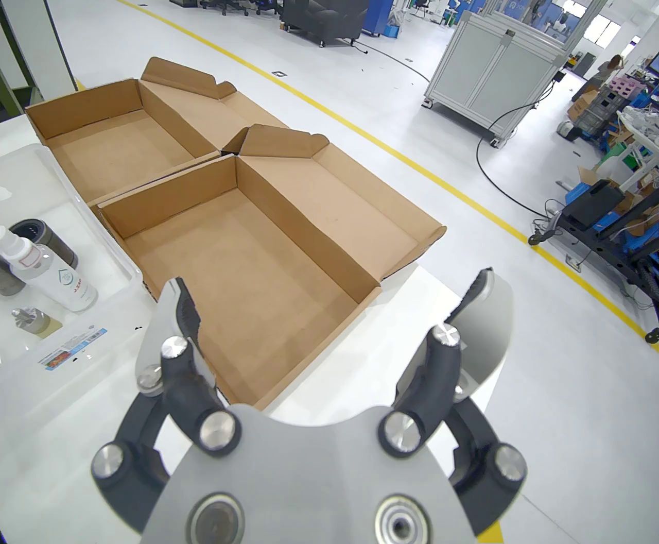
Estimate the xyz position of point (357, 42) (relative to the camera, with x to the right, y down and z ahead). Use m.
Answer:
(0.571, -3.449, 3.689)

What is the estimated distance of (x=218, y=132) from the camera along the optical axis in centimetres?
46.2

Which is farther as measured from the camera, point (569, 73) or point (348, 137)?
point (569, 73)

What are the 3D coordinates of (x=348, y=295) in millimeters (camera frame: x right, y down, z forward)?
(42, 54, 384)

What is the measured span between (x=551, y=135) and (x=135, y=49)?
5049 mm

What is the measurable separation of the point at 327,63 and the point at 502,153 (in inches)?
86.52

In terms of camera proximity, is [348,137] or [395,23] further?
[395,23]

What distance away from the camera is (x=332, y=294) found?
0.380m

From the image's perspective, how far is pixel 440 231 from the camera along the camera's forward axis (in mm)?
482

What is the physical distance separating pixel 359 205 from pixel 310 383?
330mm

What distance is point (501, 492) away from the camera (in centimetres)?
5.7

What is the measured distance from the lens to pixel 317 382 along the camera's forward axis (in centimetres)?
30.7

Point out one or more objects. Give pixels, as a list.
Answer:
- tray [124, 268]
- bushing [44, 237]

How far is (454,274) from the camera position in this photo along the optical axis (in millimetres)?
1290

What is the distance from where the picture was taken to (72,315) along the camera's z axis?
11.72 inches

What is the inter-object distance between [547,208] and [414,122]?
1401mm

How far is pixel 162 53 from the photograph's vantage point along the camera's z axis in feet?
6.890

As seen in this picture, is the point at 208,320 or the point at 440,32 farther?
the point at 440,32
